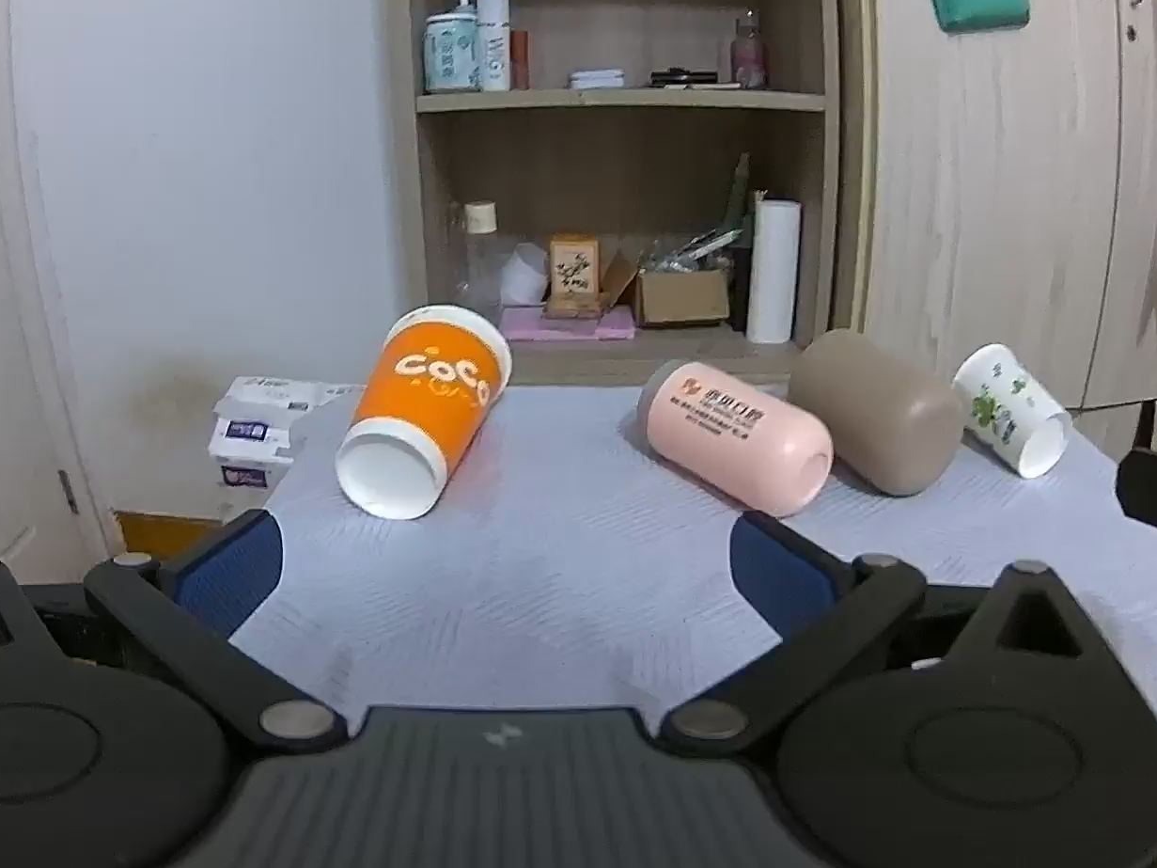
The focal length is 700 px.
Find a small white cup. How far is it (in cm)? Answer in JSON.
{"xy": [1014, 415], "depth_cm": 37.3}
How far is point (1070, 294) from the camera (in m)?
0.674
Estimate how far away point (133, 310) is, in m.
1.257
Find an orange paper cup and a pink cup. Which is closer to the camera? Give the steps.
Orange paper cup: at (440, 372), depth ≈ 42.2 cm
Pink cup: at (753, 445), depth ≈ 35.9 cm
Compare the depths: 35.9 < 42.2
Closer: pink cup
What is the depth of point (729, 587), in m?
0.318
